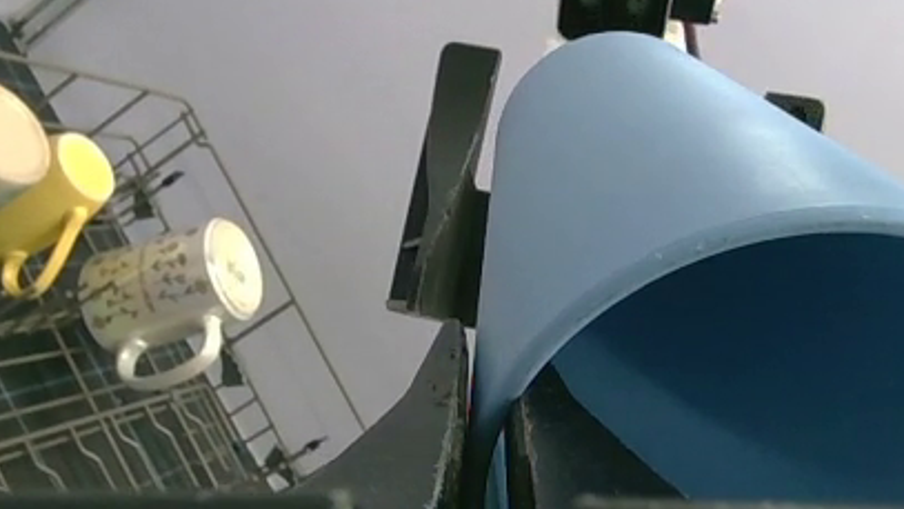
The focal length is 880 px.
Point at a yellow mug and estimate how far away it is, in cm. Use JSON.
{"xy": [69, 192], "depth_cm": 63.4}
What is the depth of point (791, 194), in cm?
10.3
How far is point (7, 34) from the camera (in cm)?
93.7
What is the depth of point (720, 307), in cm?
19.3
